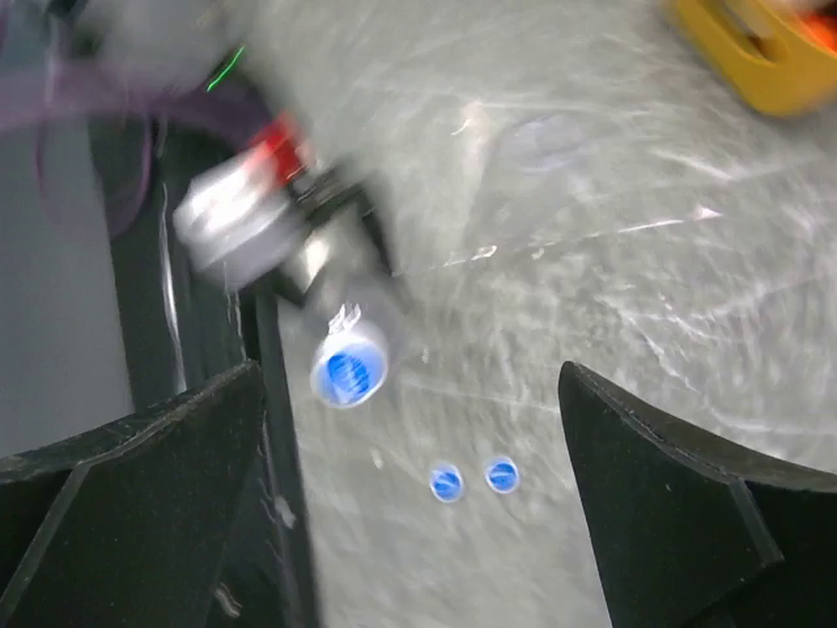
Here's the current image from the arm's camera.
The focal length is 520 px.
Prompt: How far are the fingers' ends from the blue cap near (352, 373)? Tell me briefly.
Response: Measured at the fingertips, my distance to the blue cap near (352, 373) is 0.082 m.

